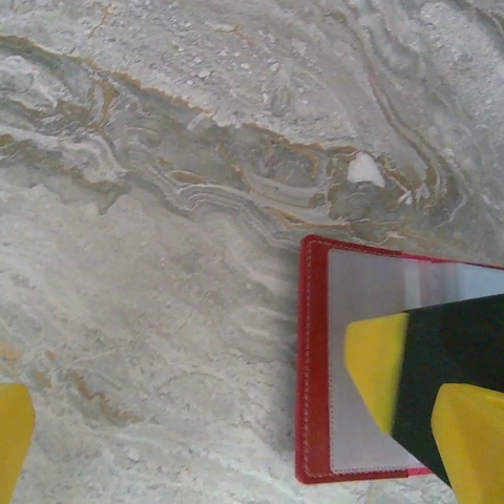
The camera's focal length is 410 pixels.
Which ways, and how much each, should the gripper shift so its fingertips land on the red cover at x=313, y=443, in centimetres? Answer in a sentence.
Head 3.5 cm to the right, 7.9 cm down and 5.5 cm forward.
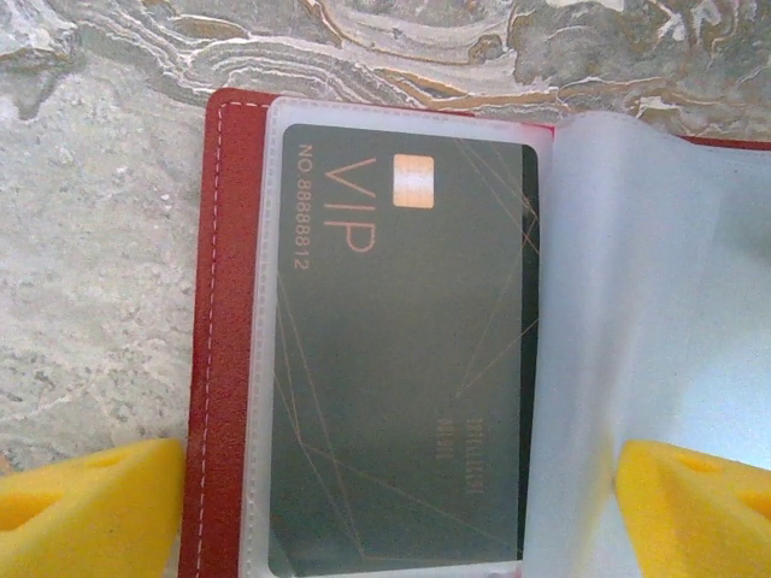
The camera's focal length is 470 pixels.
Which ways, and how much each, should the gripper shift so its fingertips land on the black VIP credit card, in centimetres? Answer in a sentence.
Head 0.2 cm to the right, 2.7 cm up and 1.4 cm forward.
